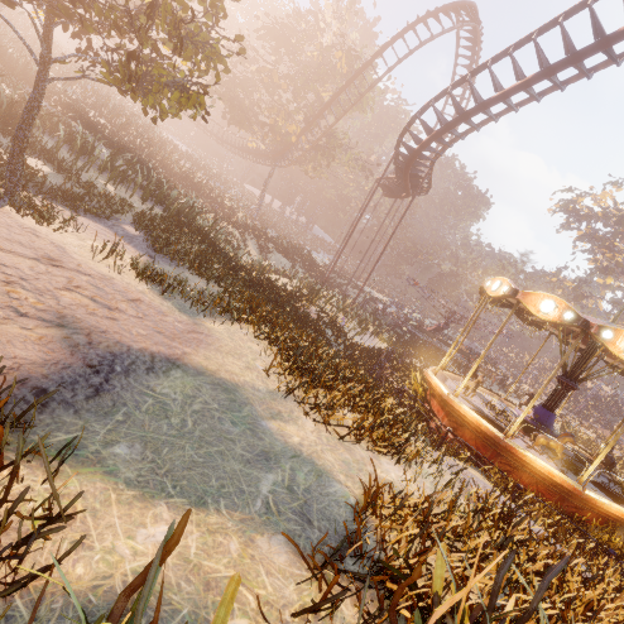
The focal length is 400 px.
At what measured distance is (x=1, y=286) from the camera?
16.2ft

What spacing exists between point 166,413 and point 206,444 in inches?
21.7

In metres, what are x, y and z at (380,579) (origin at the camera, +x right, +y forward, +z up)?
(0.58, 3.25, -2.25)

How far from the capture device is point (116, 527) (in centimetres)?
268

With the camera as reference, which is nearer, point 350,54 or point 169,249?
point 169,249

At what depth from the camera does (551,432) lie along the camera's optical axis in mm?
12555

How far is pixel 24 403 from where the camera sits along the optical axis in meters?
3.34

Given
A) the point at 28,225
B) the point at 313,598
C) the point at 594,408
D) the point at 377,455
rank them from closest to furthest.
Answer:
the point at 313,598 → the point at 377,455 → the point at 28,225 → the point at 594,408

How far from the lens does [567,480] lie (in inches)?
380

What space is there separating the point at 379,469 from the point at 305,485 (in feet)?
5.33

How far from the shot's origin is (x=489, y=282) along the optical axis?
12.9m

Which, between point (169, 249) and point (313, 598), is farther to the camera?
point (169, 249)

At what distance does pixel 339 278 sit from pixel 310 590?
126ft

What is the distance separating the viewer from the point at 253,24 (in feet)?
208

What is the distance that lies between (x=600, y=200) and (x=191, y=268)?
175ft

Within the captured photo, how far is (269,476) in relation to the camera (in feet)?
13.3

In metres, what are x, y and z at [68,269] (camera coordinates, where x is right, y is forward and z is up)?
(-3.83, 6.46, 0.64)

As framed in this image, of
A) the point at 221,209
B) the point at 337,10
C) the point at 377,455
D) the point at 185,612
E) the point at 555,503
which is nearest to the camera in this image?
the point at 185,612

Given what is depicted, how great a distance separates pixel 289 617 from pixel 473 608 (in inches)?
70.2

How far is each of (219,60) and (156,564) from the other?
8.75 m

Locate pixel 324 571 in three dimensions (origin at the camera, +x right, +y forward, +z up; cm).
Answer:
(10, 321, -216)

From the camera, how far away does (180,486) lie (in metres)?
3.31

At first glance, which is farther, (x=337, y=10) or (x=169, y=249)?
(x=337, y=10)
